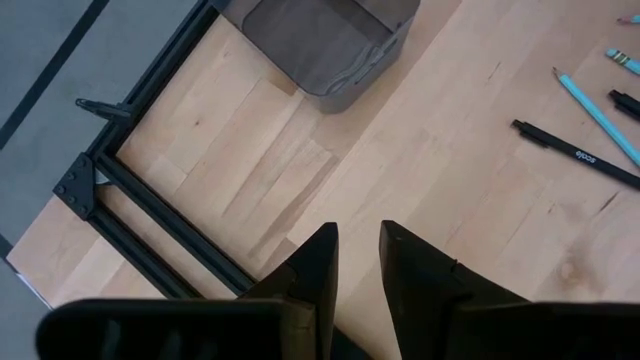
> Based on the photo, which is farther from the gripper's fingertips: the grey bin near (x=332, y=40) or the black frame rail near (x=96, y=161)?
black frame rail
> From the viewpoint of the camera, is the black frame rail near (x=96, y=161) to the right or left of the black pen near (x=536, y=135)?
left
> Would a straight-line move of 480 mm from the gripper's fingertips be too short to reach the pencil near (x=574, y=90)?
No
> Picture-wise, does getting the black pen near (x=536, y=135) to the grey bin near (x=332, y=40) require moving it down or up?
up
